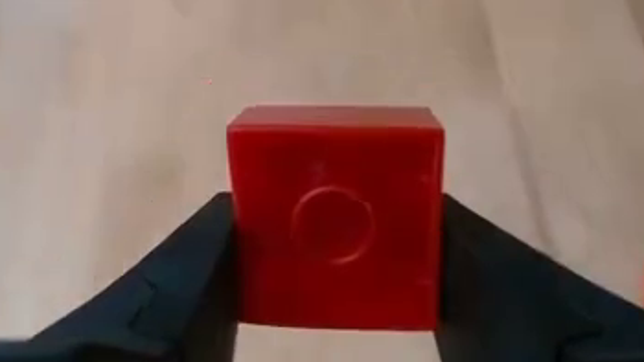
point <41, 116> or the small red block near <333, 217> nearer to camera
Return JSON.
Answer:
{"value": "small red block near <333, 217>"}
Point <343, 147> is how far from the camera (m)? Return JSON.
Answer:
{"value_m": 0.085}
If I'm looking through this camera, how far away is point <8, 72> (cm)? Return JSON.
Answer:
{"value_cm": 35.1}
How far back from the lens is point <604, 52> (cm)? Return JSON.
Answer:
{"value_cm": 21.3}
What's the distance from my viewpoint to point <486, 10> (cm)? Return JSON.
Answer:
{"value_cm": 23.7}
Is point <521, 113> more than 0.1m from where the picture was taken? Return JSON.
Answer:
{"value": true}
